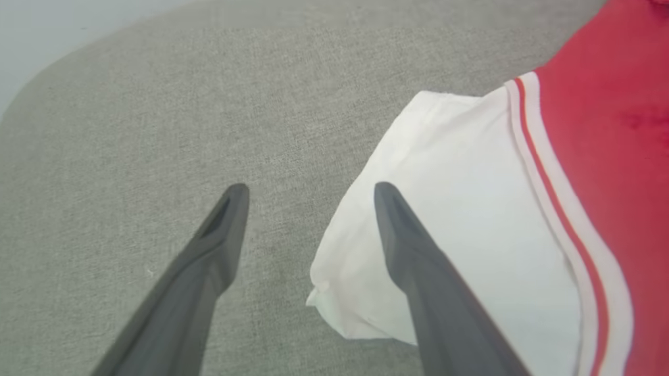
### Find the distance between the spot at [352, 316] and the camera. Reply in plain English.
Maybe 155 millimeters.

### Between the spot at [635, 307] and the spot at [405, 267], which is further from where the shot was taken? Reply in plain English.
The spot at [635, 307], it's more distant.

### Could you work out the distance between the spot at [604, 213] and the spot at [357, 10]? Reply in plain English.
It comes to 212 millimeters.

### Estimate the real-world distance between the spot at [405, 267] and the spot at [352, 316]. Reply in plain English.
Around 83 millimeters.

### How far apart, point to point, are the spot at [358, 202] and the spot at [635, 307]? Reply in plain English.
Just about 128 millimeters.

